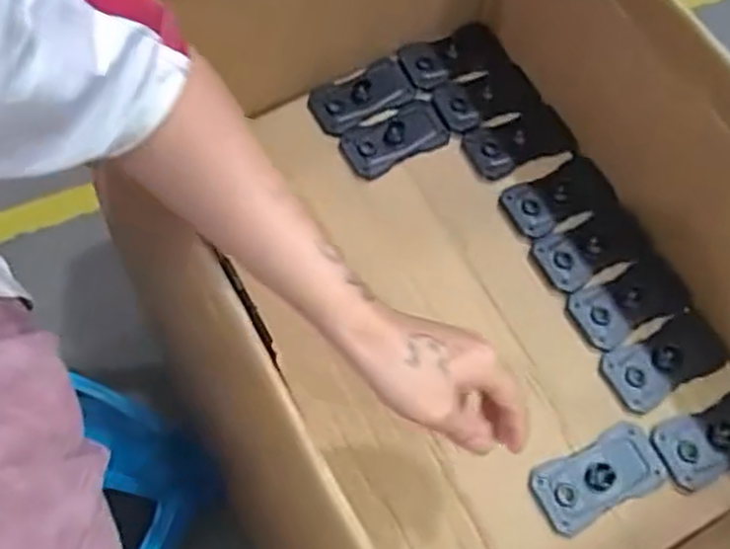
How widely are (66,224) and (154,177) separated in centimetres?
79.5

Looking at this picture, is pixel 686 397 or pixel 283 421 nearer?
pixel 283 421

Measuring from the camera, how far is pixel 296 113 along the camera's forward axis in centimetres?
77.7

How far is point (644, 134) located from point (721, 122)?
97 millimetres

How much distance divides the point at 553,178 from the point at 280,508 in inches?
17.11

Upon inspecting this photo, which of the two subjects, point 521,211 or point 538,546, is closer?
point 538,546

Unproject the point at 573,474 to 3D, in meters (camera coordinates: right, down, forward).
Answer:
(0.180, 0.172, 0.628)

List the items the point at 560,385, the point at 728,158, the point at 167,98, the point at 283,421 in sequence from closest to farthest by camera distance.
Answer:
the point at 167,98 → the point at 283,421 → the point at 728,158 → the point at 560,385

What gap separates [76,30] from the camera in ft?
1.041

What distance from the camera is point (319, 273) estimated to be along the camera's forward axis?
430 millimetres

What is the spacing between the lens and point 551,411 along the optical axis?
648 mm

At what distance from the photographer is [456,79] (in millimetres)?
797

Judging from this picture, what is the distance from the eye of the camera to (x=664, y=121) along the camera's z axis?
2.124ft

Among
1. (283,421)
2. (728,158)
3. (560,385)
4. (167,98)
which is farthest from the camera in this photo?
(560,385)

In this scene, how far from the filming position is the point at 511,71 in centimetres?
78.9

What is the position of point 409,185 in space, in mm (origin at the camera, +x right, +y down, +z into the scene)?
(46, -92, 748)

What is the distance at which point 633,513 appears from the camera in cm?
62.1

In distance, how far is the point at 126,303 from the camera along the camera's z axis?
1.172 meters

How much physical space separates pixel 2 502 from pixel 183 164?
19.4 centimetres

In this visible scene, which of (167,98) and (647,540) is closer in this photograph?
(167,98)

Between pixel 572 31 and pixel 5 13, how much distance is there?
0.542m

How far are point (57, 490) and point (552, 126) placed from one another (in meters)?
0.597

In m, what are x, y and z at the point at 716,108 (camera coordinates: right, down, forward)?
(0.280, -0.133, 0.581)
